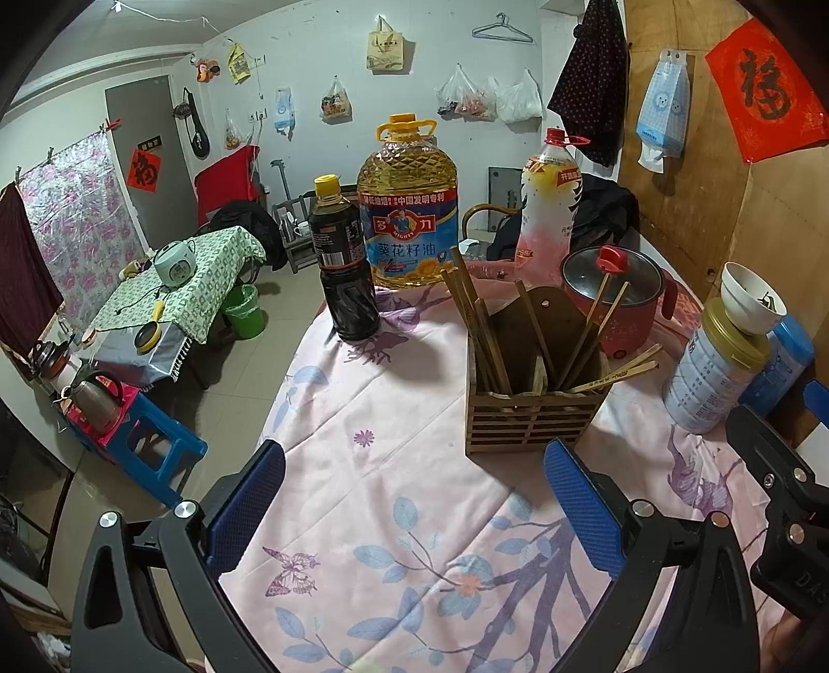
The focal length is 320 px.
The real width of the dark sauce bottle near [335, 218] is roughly 7 cm.
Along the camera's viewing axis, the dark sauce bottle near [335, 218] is 39 cm out.
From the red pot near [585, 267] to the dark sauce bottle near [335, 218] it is 37 cm.
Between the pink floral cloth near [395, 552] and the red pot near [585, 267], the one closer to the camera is the pink floral cloth.
